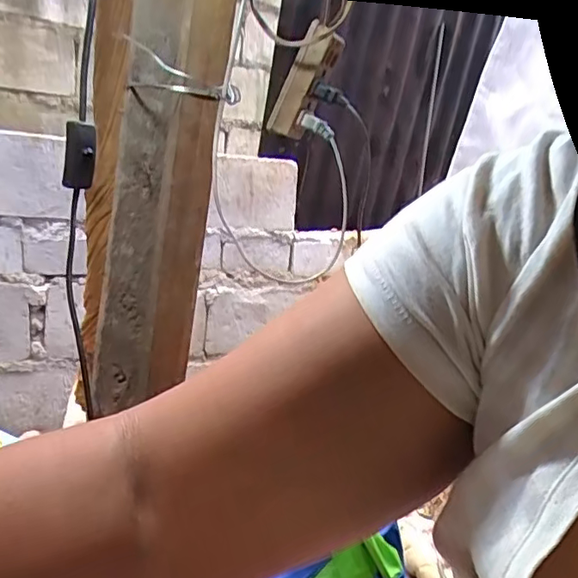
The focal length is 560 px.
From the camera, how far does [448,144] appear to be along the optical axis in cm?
185.9

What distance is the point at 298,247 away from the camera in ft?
5.184

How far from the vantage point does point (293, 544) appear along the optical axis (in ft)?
0.804

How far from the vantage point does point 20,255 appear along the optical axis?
1302mm

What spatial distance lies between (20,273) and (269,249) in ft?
2.050

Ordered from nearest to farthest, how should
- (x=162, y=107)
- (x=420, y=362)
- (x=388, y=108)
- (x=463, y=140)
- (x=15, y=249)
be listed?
(x=420, y=362) < (x=162, y=107) < (x=463, y=140) < (x=15, y=249) < (x=388, y=108)

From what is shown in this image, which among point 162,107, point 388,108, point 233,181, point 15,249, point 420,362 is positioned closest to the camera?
point 420,362

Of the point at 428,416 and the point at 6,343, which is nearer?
the point at 428,416

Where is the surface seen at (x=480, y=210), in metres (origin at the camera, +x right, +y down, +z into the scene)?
(0.077, -0.032, 0.224)

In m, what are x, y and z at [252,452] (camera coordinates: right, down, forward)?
(-0.015, 0.069, 0.235)

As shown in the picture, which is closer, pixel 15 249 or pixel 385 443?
pixel 385 443

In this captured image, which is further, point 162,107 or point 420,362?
point 162,107

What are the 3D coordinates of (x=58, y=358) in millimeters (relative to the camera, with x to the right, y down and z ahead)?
(-562, 169, 1354)

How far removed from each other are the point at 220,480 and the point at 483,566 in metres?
0.107

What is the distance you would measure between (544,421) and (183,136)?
39.4cm

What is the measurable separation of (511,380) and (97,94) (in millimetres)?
550

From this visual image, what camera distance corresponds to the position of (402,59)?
65.36 inches

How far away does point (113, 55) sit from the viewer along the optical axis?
0.563 m

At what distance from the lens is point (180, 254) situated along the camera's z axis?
20.25 inches

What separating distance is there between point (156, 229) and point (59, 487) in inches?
12.89

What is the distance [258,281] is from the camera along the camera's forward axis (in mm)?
1503

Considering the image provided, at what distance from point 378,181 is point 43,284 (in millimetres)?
1090

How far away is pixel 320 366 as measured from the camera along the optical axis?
233mm
